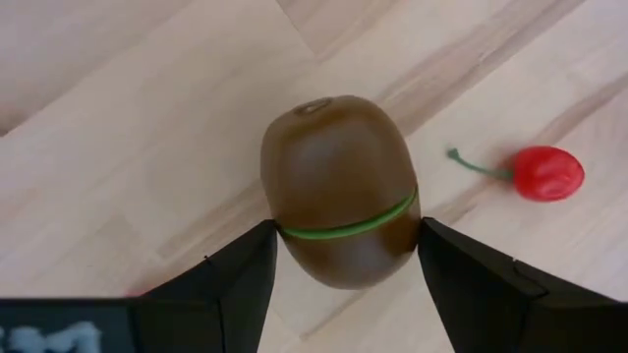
the kiwi near column 338, row 191 depth estimate ... 93 mm
camera depth of the point at column 196, row 91 ... 124 mm
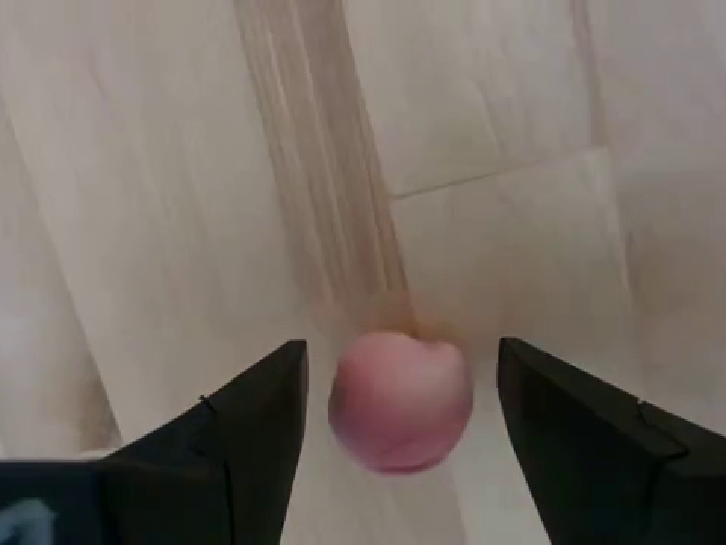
the point at column 667, row 114 depth estimate ... 98 mm
camera depth of the pink peach-like fruit near column 398, row 400 ... 95 mm
